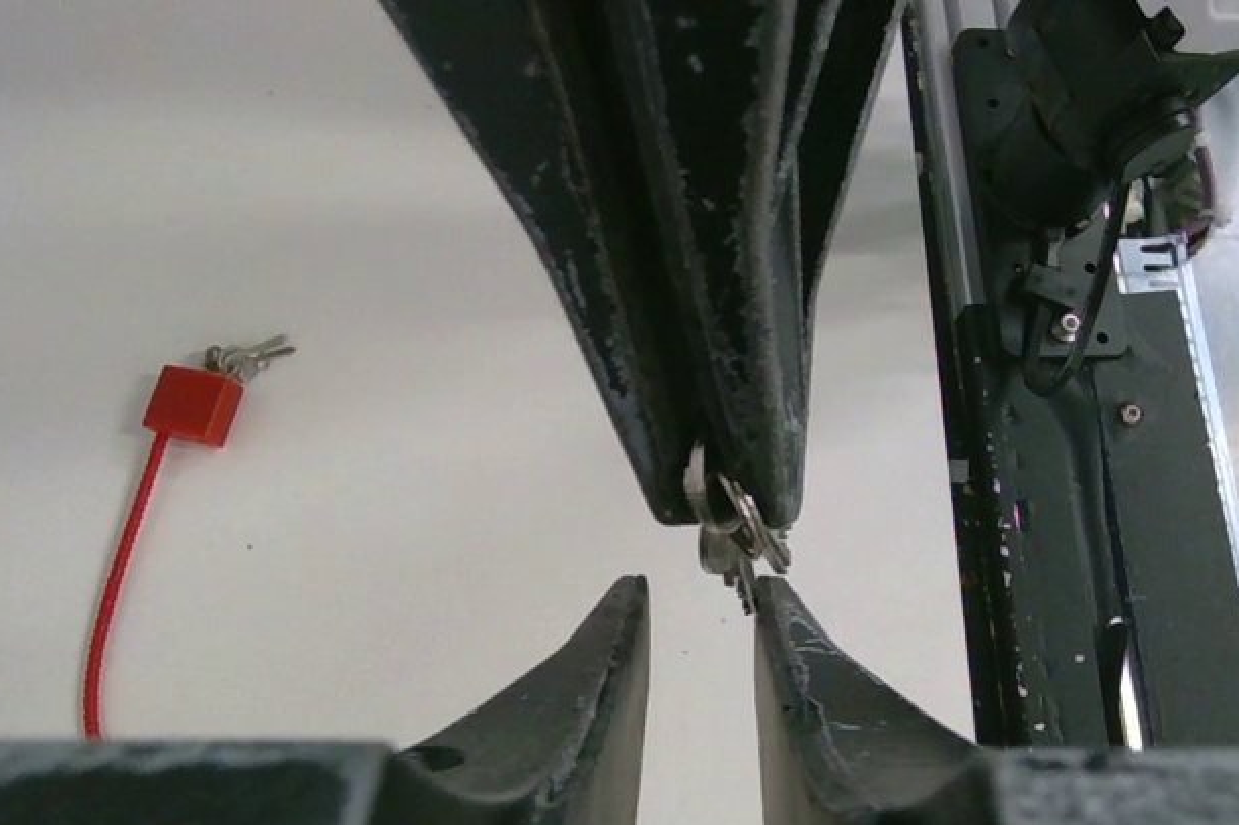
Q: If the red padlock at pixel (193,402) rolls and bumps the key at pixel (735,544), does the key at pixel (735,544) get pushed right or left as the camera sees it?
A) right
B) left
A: A)
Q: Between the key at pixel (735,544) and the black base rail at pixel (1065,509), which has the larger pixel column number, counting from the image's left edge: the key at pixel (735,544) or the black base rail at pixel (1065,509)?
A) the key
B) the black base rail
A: B)
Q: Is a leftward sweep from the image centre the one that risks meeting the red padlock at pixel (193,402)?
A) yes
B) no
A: A)
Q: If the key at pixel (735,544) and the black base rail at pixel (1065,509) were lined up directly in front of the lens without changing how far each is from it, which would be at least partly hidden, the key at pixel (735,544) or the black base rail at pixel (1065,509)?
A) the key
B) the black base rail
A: B)
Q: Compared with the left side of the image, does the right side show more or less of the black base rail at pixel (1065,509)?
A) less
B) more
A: B)
